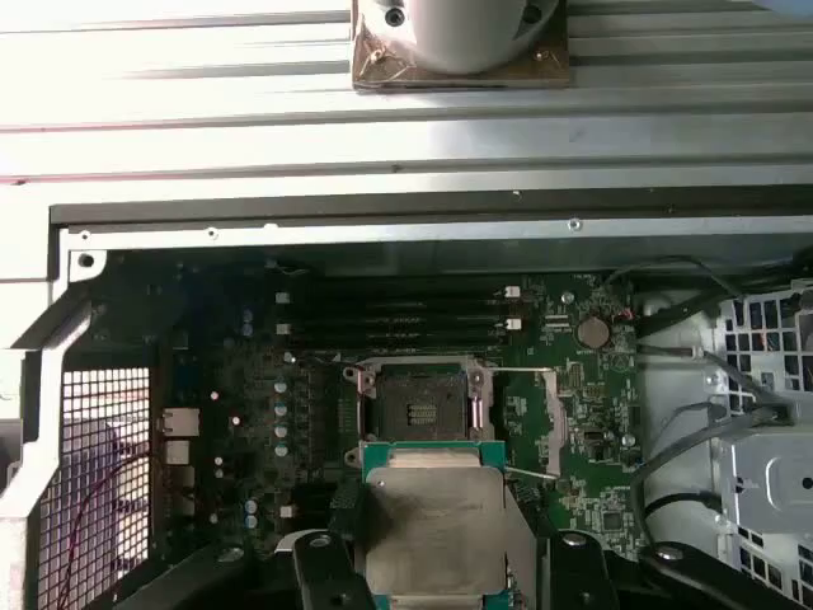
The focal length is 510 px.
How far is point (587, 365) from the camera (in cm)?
33.3
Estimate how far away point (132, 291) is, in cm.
23.9
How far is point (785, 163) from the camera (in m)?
0.355
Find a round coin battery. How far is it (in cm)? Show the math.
Pixel: (591, 332)
Endpoints: (577, 332), (610, 332)
Apparent size = 610 - 577 = 33 px
True size ≈ 2.1 cm
Distance = focal length * true size / apparent size = 510 * 2.1 / 33 = 32.5 cm
